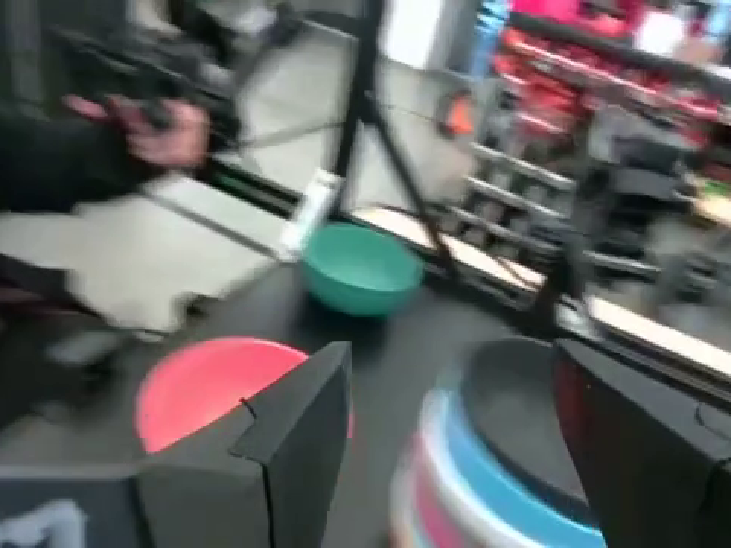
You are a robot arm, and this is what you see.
Between the surface at (416, 133) and the surface at (513, 50), the more distant from the lens is the surface at (416, 133).
Between the surface at (396, 151) and the surface at (529, 422), the more distant from the lens is the surface at (396, 151).
Between the surface at (398, 396) and the surface at (460, 274), the more distant from the lens is the surface at (460, 274).
The camera sees the surface at (440, 143) at a depth of 125 inches.
Taking depth into account, the surface at (460, 274) and the surface at (529, 422) are 17 inches apart.
Measured in 3D, the distance from the surface at (398, 396) to the surface at (513, 50) is 65 inches.
The straight-line distance between the surface at (440, 143) and the surface at (416, 133) is 8 inches.
